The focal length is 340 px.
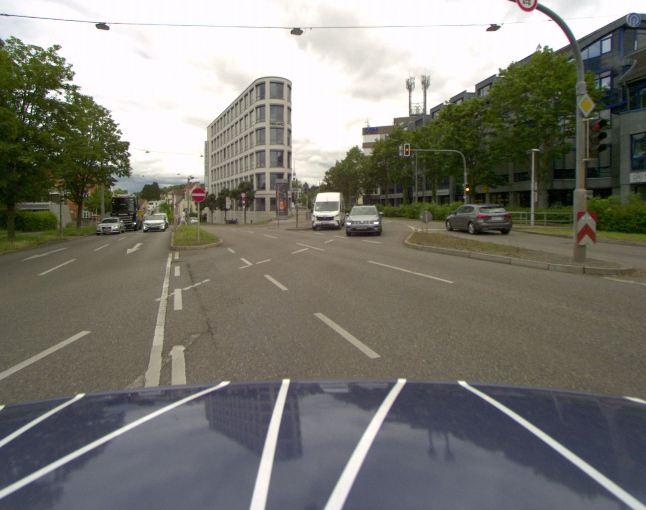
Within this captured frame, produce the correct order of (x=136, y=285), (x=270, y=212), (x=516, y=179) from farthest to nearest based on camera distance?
(x=270, y=212) > (x=516, y=179) > (x=136, y=285)

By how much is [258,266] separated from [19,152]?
13560mm

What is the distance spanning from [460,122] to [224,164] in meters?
45.4

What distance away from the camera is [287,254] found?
12332 millimetres

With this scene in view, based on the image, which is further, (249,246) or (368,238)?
(368,238)

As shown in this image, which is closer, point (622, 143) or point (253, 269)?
point (253, 269)

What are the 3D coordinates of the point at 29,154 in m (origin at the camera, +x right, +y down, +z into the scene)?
(-13.58, -4.57, 14.00)

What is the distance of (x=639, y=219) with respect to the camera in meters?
17.1

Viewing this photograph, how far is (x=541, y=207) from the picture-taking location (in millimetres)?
35570

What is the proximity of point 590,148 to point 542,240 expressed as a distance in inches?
996

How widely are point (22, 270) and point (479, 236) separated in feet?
60.7

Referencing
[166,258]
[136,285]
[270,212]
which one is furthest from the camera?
[270,212]

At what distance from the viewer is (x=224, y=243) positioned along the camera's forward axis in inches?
639

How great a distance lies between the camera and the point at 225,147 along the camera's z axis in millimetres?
65569

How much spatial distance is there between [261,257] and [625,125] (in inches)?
1219

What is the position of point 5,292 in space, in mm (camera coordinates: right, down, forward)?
(-6824, 815, 6838)

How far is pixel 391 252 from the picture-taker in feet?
41.1

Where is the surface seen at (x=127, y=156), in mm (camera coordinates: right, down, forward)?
(-18471, -9209, 29597)

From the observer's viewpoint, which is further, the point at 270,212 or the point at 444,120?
the point at 270,212

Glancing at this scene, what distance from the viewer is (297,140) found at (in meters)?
50.9

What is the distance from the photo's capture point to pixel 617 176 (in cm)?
3224

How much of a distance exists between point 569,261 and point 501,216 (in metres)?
7.99

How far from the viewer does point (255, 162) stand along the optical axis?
167ft
